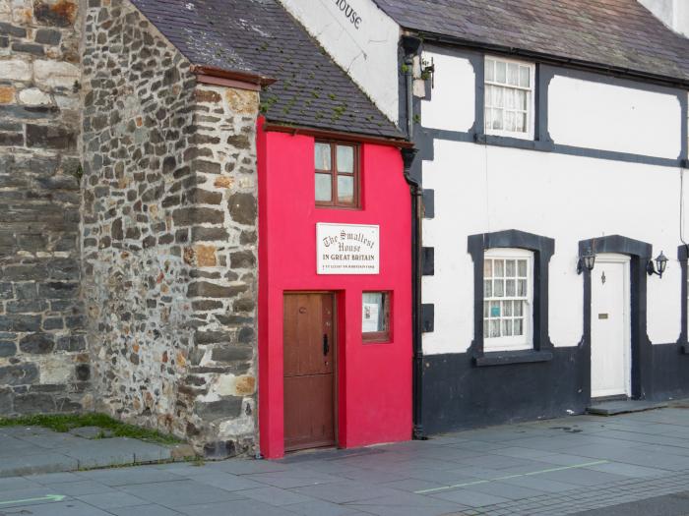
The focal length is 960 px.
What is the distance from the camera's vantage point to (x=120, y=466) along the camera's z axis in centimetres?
1065

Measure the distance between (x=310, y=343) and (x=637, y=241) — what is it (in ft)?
22.1

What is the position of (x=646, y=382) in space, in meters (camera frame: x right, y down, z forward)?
(5.08, 2.11, 16.20)

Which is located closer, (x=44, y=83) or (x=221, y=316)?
(x=221, y=316)

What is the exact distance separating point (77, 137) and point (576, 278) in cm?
788

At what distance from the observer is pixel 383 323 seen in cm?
1289

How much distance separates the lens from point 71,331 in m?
13.3

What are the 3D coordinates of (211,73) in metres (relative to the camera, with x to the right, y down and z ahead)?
(-1.54, -2.14, 11.09)

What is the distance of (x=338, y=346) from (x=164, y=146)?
10.9ft

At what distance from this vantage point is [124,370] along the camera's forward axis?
41.4ft

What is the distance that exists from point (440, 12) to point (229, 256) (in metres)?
5.56

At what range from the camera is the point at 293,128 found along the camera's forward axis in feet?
38.7

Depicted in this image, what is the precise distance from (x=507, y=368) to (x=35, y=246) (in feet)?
22.8

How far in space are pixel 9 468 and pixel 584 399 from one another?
354 inches

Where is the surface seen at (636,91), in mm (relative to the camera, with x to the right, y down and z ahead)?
(4900, -2793, 16141)

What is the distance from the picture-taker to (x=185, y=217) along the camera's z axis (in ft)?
37.0

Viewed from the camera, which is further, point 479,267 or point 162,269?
point 479,267

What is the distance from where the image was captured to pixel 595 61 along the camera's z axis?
15273 millimetres

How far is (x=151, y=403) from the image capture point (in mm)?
11961

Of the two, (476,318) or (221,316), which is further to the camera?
(476,318)

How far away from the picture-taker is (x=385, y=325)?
12.9 metres
